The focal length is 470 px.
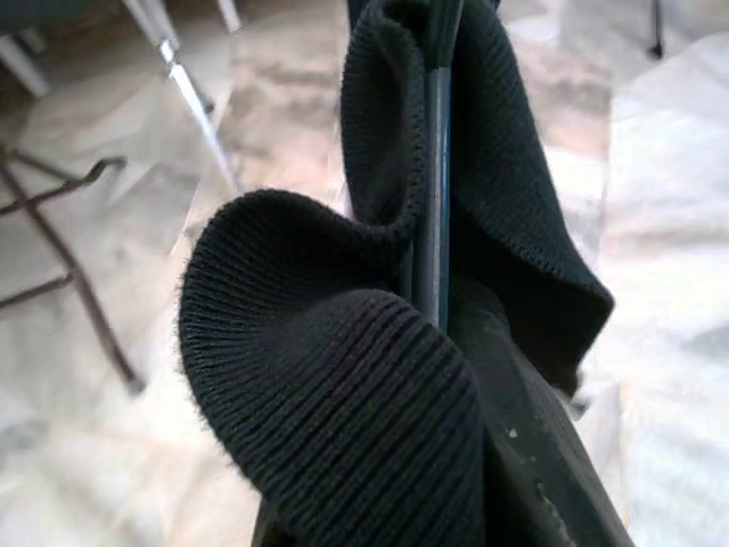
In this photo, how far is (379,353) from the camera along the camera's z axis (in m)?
0.054

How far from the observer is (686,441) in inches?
28.20

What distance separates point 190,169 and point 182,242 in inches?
8.20

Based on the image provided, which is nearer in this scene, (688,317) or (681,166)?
(688,317)

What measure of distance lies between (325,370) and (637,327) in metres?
0.893

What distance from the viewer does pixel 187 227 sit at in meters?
0.989

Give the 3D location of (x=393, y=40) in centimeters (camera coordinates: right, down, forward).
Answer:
(0.4, -4.4, 8.7)

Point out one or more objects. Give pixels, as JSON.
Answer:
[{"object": "black hanger", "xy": [433, 171]}]

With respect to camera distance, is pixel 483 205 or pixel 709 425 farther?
pixel 709 425

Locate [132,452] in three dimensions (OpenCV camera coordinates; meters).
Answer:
(-0.402, 0.304, 0.776)

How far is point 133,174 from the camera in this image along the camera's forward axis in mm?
1082

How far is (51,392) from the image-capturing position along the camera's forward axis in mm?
829

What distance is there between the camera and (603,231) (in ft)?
2.971

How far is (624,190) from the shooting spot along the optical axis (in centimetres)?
94.7

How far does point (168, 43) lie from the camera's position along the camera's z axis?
2.648ft

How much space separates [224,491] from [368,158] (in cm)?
76.7

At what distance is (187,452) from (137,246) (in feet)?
1.473

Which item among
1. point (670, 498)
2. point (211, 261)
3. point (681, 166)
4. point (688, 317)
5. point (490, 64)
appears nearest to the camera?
point (211, 261)
